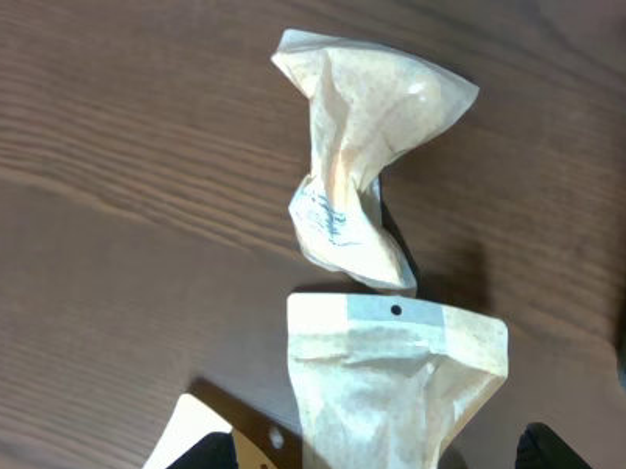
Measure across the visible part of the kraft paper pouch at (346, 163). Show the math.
Physical size ~ 15.7 cm
Endpoints: (315, 262), (384, 46)
Size in the image = sqrt((384 - 315)**2 + (262 - 46)**2) = 227 px
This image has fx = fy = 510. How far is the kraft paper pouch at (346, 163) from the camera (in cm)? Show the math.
Distance from the camera = focal length * physical size / size in the image = 510 * 15.7 / 227 = 35.3 cm
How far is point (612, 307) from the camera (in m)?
0.37
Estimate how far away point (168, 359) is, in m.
0.38
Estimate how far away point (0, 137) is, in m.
0.39
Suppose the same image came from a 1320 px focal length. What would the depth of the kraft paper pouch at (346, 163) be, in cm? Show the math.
Distance from the camera = focal length * physical size / size in the image = 1320 * 15.7 / 227 = 91.3 cm
